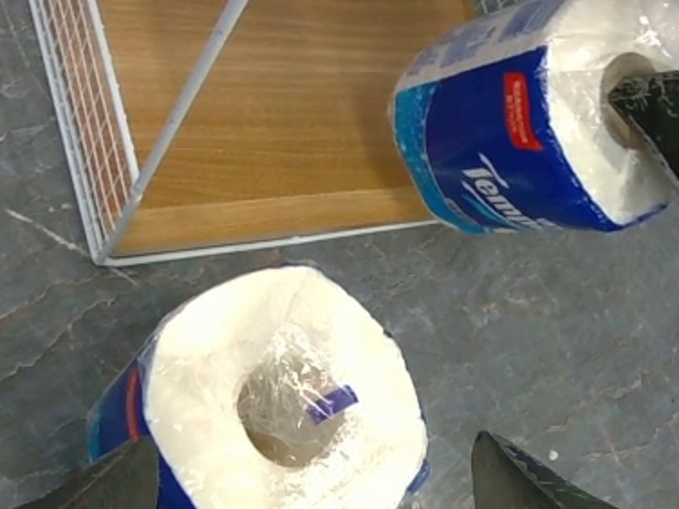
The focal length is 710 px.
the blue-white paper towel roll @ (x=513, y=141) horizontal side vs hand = right
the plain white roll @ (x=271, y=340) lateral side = left
